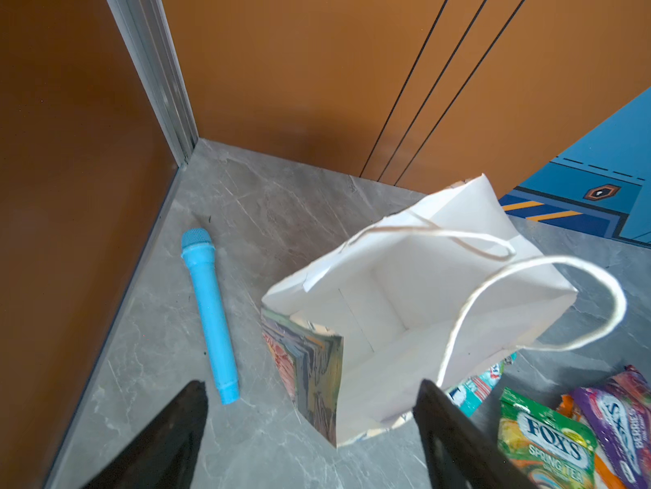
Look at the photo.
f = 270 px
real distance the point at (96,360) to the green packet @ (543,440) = 25.4 in
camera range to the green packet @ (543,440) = 15.6 in
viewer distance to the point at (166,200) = 18.7 in
